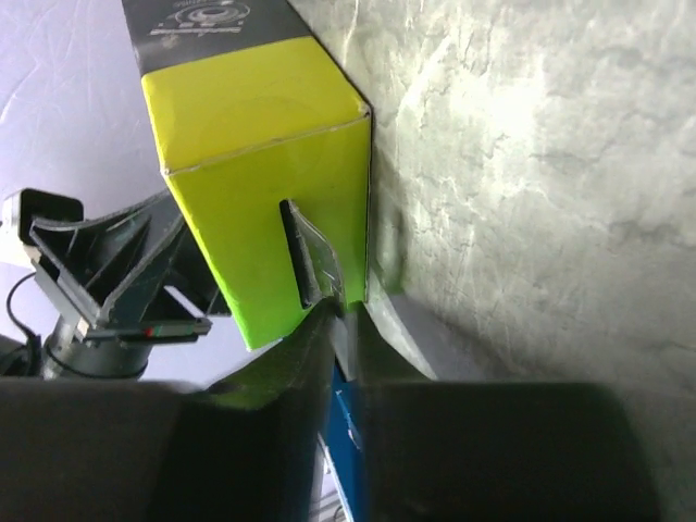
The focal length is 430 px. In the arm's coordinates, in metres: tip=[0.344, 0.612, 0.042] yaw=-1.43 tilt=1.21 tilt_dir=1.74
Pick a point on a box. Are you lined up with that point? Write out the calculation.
Box: pixel (259, 120)
Where the gripper would land, going straight down: (386, 297)
Offset right in the picture ≈ -0.023 m
Offset up in the picture ≈ 0.066 m
Picture right, in the arm's axes = (cos(yaw), sin(yaw)) = (cos(-1.43), sin(-1.43)) = (0.140, -0.990)
Picture up, in the arm's axes = (-sin(yaw), cos(yaw)) = (0.990, 0.140)
Move = offset right × picture right + offset up × picture up = -0.023 × (0.140, -0.990) + 0.066 × (0.990, 0.140) = (0.062, 0.032) m
Target = tip + move = (0.344, 0.612) + (0.062, 0.032) = (0.406, 0.644) m
Length of the move = √(0.062² + 0.032²) = 0.070 m
Lined up (within 0.02 m)? 0.070 ≥ 0.02, so no
